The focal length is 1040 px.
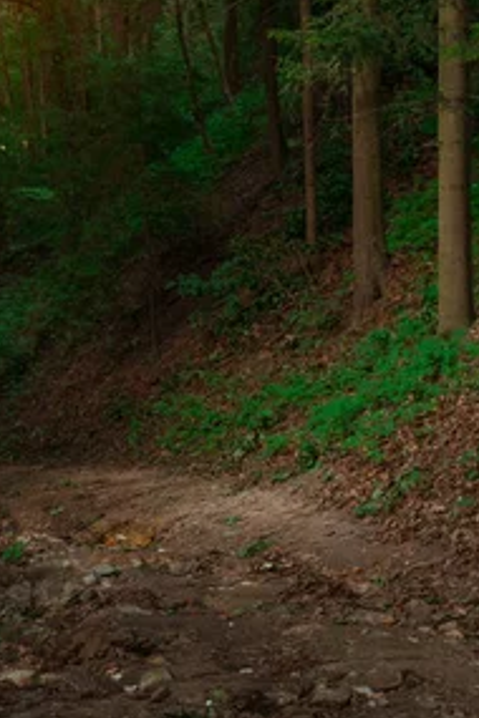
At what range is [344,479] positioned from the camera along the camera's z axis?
1183 centimetres

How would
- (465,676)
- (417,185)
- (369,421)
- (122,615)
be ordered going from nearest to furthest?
(465,676)
(122,615)
(369,421)
(417,185)

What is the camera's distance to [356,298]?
16.6m

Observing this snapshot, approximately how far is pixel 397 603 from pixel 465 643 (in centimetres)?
109

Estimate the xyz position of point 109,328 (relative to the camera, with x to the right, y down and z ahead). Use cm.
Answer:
(-264, -61, 2181)

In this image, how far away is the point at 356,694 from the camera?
6203 mm

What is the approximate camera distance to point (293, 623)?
25.7 ft

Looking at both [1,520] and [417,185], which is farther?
[417,185]

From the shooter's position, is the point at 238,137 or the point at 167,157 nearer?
the point at 167,157

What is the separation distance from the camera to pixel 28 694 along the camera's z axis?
631 cm

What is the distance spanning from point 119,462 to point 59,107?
26.5 feet

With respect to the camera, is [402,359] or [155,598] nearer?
[155,598]

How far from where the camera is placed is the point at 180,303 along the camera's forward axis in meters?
21.0

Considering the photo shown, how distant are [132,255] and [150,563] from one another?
11.9 meters

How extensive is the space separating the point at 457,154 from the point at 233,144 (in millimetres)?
12468

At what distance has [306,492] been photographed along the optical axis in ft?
39.7

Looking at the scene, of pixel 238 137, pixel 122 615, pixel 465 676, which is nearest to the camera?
pixel 465 676

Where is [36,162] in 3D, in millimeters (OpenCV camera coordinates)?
(-4118, -4015, 22066)

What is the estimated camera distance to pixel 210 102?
29176mm

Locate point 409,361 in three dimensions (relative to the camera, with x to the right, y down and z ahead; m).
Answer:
(2.29, 0.03, 13.84)

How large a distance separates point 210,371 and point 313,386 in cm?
329

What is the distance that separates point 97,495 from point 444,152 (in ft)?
21.6

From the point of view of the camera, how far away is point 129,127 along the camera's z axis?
19262 mm
